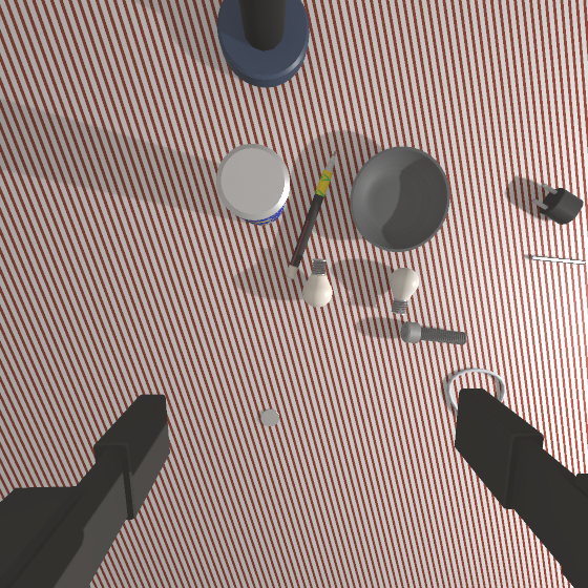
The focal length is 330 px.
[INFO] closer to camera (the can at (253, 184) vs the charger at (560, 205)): can
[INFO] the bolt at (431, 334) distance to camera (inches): 15
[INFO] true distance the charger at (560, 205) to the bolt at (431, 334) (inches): 8
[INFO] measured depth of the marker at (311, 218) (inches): 14
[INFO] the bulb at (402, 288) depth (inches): 14
